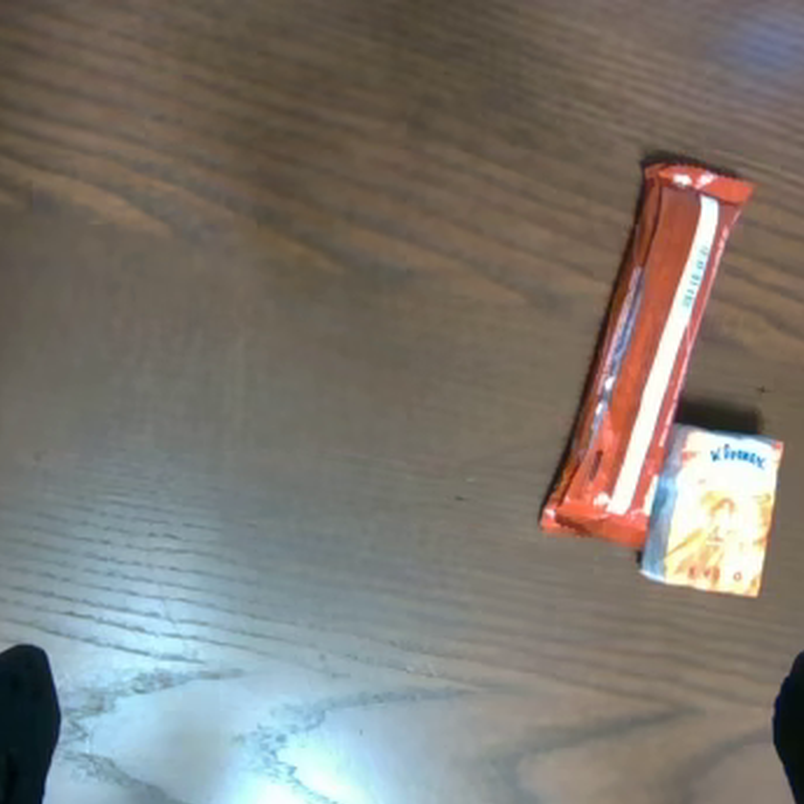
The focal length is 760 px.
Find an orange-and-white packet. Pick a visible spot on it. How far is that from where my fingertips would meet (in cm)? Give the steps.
Where the fingertips would meet: pixel (402, 691), depth: about 9.5 cm
Orange-and-white packet: pixel (601, 498), depth: about 34.9 cm
Forward = object depth - fingertip depth = 34.9 - 9.5 = 25.4 cm
Right of the fingertips: about 8.9 cm
Down from the fingertips: about 0.1 cm
Total distance = sqrt(forward^2 + right^2 + down^2) = sqrt(25.4^2 + 8.9^2 + 0.1^2) = 26.9 cm
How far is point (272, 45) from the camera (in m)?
0.325
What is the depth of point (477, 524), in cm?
35.5
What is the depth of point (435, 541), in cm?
35.2
